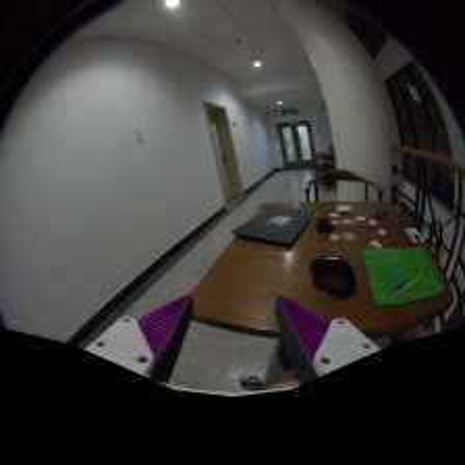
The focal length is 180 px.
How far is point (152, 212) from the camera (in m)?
1.81
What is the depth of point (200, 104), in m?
2.36
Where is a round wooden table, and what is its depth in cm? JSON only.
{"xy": [260, 291], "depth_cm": 37.2}
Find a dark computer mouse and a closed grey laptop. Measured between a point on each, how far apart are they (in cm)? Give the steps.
Dark computer mouse: pixel (333, 272), depth ~ 30.5 cm
Closed grey laptop: pixel (275, 229), depth ~ 61.0 cm
Difference across the image ~ 10.0 cm
Depth difference = 61.0 - 30.5 = 30.5 cm
Distance = sqrt(difference across the image**2 + depth difference**2) = sqrt(10.0**2 + 30.5**2) = 32.1 cm
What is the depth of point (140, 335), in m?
0.08
